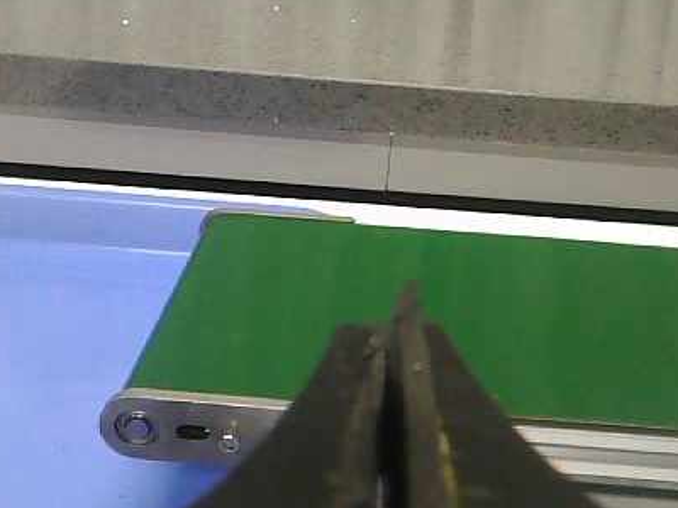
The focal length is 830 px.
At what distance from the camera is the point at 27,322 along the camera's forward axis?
0.46 meters

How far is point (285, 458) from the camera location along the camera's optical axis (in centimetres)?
8.3

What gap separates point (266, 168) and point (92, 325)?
0.21m

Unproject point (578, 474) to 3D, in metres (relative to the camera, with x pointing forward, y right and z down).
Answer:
(0.315, 0.090, 0.082)

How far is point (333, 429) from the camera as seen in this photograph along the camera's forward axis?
8.8 cm

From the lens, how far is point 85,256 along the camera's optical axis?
20.75 inches

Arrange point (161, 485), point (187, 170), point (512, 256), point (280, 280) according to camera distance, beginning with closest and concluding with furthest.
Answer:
point (161, 485) < point (280, 280) < point (512, 256) < point (187, 170)

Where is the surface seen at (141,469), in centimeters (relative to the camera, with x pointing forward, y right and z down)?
(36.9, -8.3, 9.1)

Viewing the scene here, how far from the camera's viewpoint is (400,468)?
102mm

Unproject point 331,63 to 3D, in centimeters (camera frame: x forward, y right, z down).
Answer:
(61.5, -0.6, -14.3)

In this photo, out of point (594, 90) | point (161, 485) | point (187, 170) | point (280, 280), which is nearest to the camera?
point (161, 485)

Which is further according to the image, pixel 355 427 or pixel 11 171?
pixel 11 171

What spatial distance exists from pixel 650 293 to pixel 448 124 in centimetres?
24.4

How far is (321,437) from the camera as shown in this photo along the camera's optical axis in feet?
0.28

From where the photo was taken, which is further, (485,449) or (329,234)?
(329,234)

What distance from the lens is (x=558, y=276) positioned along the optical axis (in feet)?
1.31

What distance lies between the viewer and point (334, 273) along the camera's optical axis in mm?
394

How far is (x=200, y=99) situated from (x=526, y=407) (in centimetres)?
36.9

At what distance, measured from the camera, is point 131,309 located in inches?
18.83

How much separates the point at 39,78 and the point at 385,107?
0.24m

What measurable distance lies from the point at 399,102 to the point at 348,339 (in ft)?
1.61

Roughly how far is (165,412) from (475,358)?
0.401 feet

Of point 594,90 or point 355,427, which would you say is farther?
point 594,90
